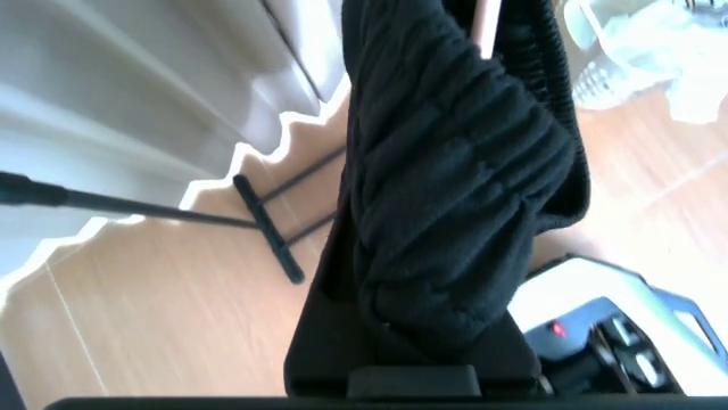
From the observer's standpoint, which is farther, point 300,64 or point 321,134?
point 321,134

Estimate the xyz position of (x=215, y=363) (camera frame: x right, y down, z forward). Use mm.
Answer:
(-449, 499, 1171)

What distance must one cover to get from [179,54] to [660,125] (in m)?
1.31

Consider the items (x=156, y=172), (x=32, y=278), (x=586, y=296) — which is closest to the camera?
(x=586, y=296)

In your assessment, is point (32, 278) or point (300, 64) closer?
point (300, 64)

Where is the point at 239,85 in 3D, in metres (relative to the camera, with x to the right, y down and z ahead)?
(-0.293, -0.293, 0.918)

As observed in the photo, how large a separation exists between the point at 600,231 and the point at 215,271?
3.923ft

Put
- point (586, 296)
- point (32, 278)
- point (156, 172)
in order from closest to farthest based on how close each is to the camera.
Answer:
1. point (586, 296)
2. point (156, 172)
3. point (32, 278)

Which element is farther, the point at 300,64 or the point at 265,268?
the point at 265,268

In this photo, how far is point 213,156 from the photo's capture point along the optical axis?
44.84 inches

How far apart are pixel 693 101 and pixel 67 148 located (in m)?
1.35

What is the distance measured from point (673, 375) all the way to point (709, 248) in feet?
1.51

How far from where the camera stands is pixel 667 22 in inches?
35.84

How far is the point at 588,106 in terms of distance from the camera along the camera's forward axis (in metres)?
1.12

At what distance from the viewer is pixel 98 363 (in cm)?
122.6

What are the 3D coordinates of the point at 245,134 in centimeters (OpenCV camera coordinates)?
(-32.8, -20.3, 108.1)

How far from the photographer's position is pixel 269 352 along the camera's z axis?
3.782ft

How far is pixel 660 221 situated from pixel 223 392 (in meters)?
1.40

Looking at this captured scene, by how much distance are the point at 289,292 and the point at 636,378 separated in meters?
0.94

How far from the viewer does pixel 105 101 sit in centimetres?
70.6

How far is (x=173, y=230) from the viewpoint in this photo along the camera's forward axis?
1269 millimetres

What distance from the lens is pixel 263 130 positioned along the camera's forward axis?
1144 millimetres

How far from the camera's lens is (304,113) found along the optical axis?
1.21m
